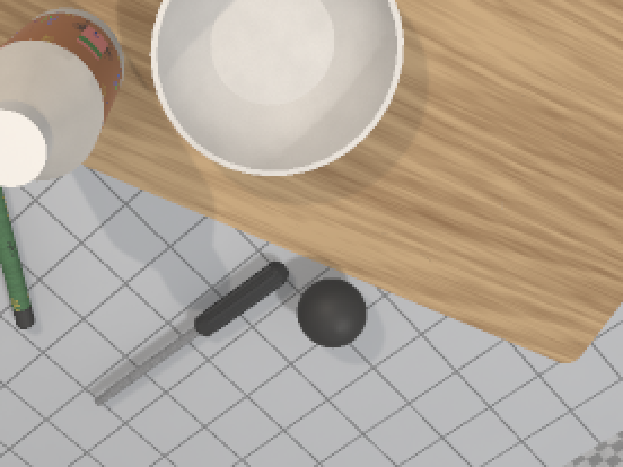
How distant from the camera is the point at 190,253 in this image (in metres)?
0.461

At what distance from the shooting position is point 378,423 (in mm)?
526

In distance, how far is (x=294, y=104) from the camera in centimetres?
42.5

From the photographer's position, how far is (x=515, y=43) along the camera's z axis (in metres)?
0.430

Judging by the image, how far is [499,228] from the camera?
47.5cm

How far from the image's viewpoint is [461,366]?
20.20 inches

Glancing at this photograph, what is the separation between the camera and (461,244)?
47.7 centimetres

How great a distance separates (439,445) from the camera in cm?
53.8

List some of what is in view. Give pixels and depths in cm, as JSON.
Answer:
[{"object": "ball", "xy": [332, 312], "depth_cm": 44.4}, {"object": "marker", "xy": [7, 253], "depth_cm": 43.6}, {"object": "screwdriver", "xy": [211, 321], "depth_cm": 46.5}, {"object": "bottle", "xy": [41, 98], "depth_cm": 29.7}, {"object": "bowl", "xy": [276, 50], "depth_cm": 41.3}]
